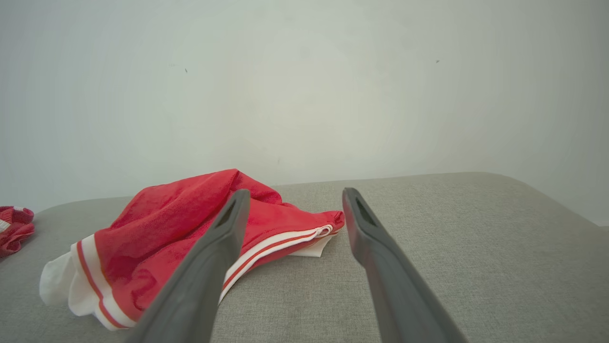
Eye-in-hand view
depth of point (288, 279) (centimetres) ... 24.3
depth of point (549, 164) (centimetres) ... 55.6
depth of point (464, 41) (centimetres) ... 47.7
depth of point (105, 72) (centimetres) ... 56.2
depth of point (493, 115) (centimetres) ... 52.8
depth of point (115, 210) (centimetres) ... 44.2
